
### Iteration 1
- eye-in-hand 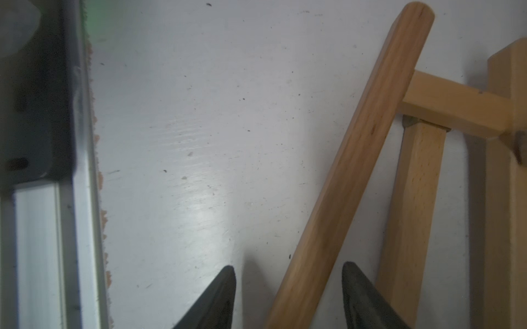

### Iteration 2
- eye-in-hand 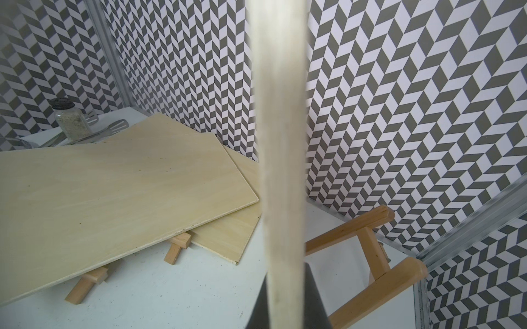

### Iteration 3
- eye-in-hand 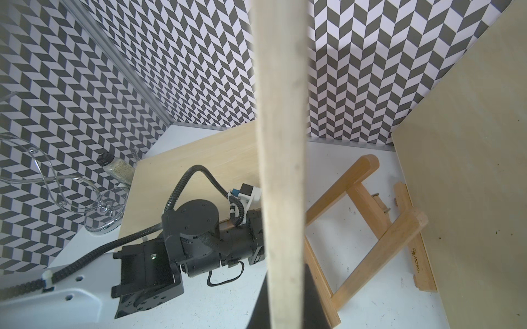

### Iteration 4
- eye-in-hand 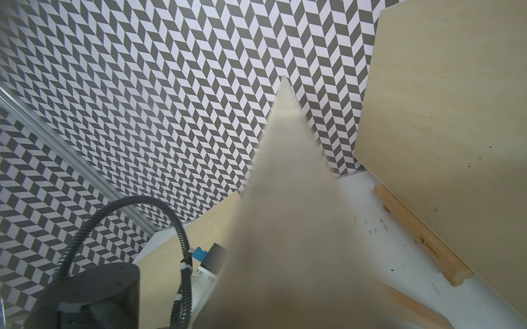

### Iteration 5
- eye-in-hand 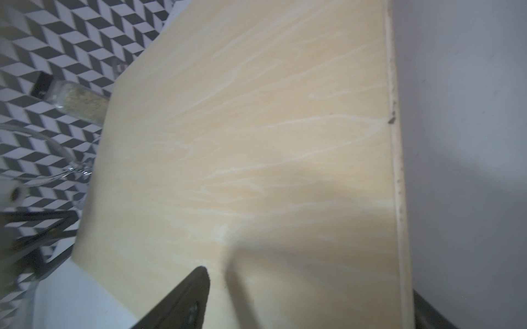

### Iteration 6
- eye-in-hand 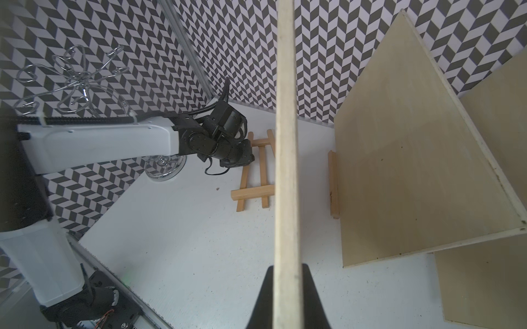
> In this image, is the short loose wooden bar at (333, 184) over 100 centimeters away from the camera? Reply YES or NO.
NO
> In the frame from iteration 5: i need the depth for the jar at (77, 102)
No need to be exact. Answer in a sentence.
The jar at (77, 102) appears at a camera distance of 30 centimeters.
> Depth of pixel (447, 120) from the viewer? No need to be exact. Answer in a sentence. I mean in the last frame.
The scene depth at pixel (447, 120) is 21 centimeters.
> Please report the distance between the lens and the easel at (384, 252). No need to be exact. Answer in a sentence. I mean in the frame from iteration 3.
The distance from the camera to the easel at (384, 252) comes out to 20 centimeters.
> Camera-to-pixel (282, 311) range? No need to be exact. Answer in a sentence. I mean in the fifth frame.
Seen from the camera, pixel (282, 311) lies at a depth of 8 centimeters.
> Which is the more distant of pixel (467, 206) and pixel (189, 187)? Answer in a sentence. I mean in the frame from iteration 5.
Looking at pixel (467, 206) and pixel (189, 187), the one further back is pixel (189, 187).
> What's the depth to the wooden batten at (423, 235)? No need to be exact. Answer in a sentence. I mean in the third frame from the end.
The camera sees the wooden batten at (423, 235) at a depth of 29 centimeters.
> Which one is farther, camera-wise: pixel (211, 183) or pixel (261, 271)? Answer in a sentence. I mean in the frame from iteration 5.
Ranking pixel (211, 183) and pixel (261, 271) by depth, the farther comes out as pixel (211, 183).
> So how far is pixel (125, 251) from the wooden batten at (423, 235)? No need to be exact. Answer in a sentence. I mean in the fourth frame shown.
The vector from pixel (125, 251) to the wooden batten at (423, 235) has a length of 94 centimeters.
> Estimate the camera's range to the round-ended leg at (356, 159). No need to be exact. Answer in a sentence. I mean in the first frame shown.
The round-ended leg at (356, 159) has a depth from the camera of 11 centimeters.
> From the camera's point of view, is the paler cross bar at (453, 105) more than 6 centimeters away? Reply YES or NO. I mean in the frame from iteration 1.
YES
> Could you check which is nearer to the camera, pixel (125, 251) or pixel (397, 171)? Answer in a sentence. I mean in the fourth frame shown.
Of pixel (125, 251) and pixel (397, 171), the shallower in depth is pixel (397, 171).
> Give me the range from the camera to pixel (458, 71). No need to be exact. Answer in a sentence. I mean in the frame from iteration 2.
The distance between the lens and pixel (458, 71) is 31 centimeters.
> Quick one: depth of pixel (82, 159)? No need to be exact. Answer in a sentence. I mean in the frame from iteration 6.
The scene depth at pixel (82, 159) is 27 centimeters.
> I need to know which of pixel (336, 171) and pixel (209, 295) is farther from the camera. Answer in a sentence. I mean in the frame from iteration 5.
Of pixel (336, 171) and pixel (209, 295), the more remote from the camera is pixel (209, 295).
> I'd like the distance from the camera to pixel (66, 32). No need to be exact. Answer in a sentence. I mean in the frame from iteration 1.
The scene depth at pixel (66, 32) is 12 centimeters.
